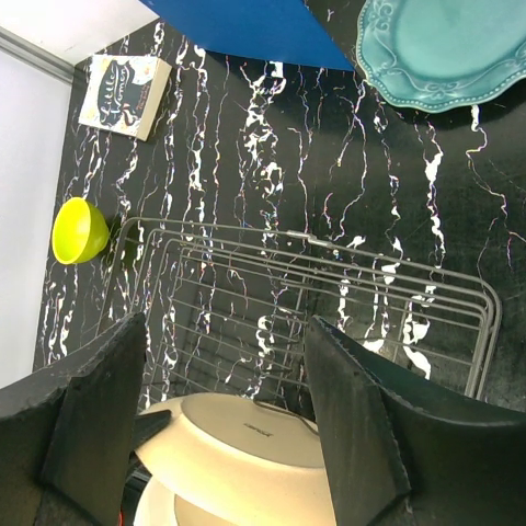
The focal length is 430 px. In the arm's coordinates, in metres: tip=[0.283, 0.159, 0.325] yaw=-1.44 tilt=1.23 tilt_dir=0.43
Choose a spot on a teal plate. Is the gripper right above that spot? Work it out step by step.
Teal plate: at (434, 55)
Where the gripper would land: (448, 354)
Error right in the picture ≈ 0.030 m, after correcting for the viewing angle (in raw pixels, the point is left of the landing spot)
Error up in the picture ≈ 0.287 m
Picture right, in the arm's axes = (cos(yaw), sin(yaw)) = (cos(-1.44), sin(-1.44)) = (0.130, -0.991)
Picture up, in the arm's axes = (-sin(yaw), cos(yaw)) = (0.991, 0.130)
Move = error right · picture right + error up · picture up = 0.030 · (0.130, -0.991) + 0.287 · (0.991, 0.130) = (0.288, 0.008) m
New position = tip + move = (0.283, 0.159) + (0.288, 0.008) = (0.571, 0.167) m
Length of the move = √(0.288² + 0.008²) = 0.288 m
Lined up (within 0.02 m)? 0.288 ≥ 0.02, so no
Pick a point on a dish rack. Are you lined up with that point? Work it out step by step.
Dish rack: at (227, 295)
Where the gripper would land: (448, 354)
Error right in the picture ≈ -0.249 m
Error up in the picture ≈ 0.084 m
Picture right, in the arm's axes = (cos(yaw), sin(yaw)) = (cos(-1.44), sin(-1.44)) = (0.130, -0.991)
Picture up, in the arm's axes = (-sin(yaw), cos(yaw)) = (0.991, 0.130)
Move = error right · picture right + error up · picture up = -0.249 · (0.130, -0.991) + 0.084 · (0.991, 0.130) = (0.051, 0.258) m
New position = tip + move = (0.283, 0.159) + (0.051, 0.258) = (0.334, 0.417) m
Length of the move = √(0.051² + 0.258²) = 0.263 m
Lined up (within 0.02 m)? 0.263 ≥ 0.02, so no
